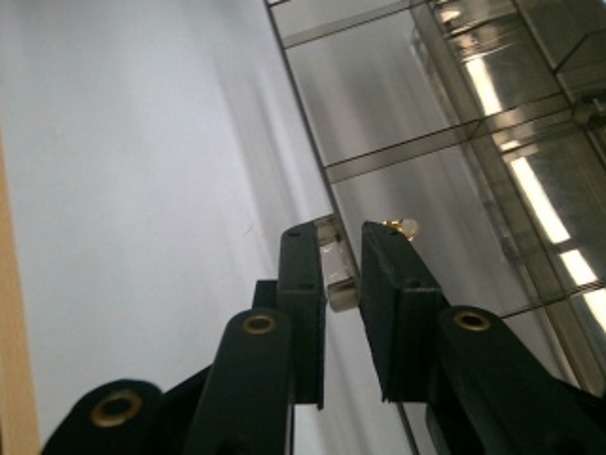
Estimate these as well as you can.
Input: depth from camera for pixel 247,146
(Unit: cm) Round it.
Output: 21
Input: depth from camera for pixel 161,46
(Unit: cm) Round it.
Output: 23
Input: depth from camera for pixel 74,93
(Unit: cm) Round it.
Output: 22
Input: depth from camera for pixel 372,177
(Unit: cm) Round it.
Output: 21
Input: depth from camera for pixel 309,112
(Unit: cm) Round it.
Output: 22
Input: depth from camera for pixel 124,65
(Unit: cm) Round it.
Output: 23
